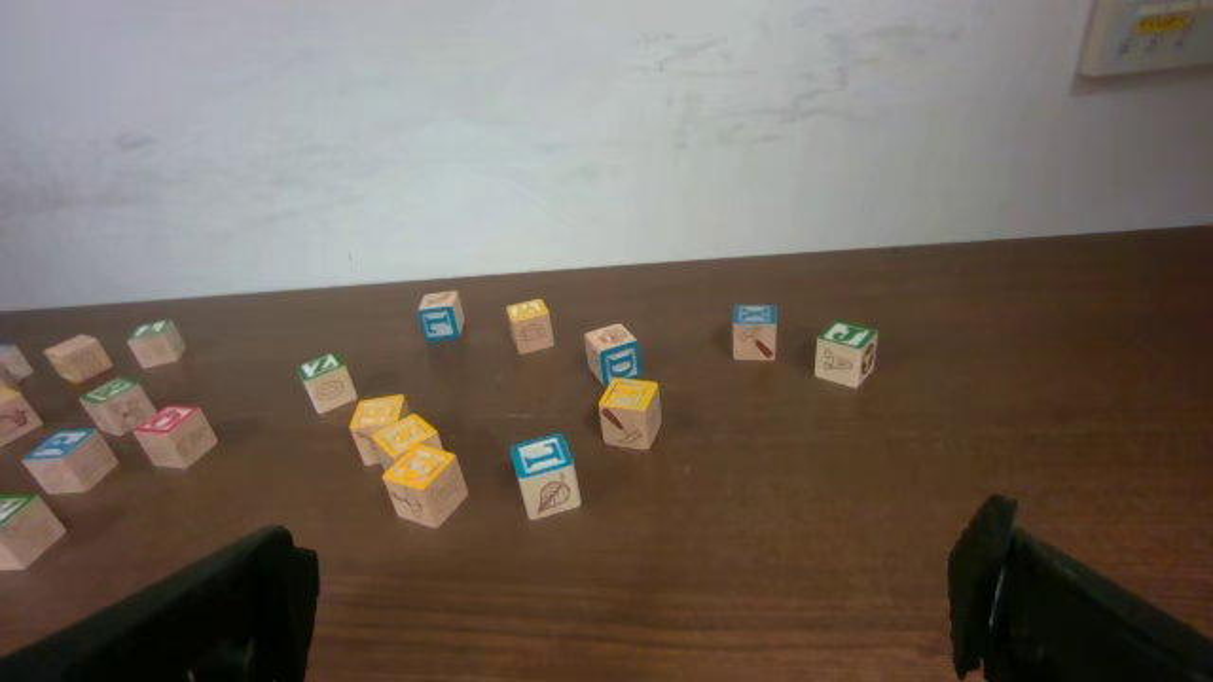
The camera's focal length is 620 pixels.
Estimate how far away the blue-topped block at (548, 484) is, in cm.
33.9
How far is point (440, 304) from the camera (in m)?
0.532
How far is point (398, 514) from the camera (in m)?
0.354
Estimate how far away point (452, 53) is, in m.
0.557
